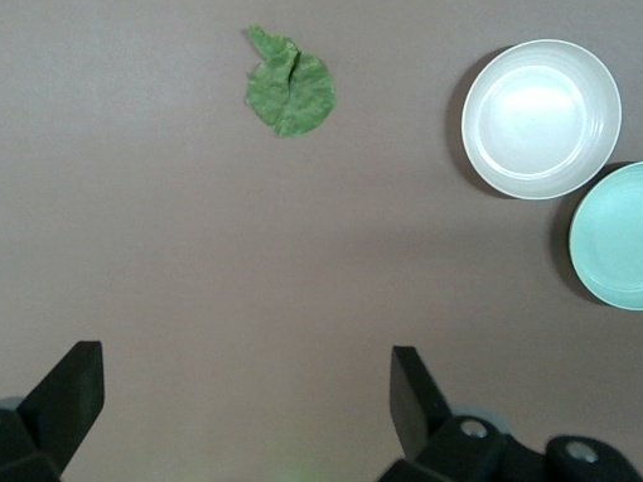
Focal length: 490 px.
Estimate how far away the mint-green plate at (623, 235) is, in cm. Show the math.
Real size ≈ 18.7 cm
Opposite edges: (624, 167), (624, 307)
Size in the image = 307 - 167 = 140 px
Distance from the camera = focal length * real size / size in the image = 490 * 18.7 / 140 = 65.5 cm
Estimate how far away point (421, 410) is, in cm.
11.5
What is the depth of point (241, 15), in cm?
61.3
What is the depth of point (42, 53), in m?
0.621
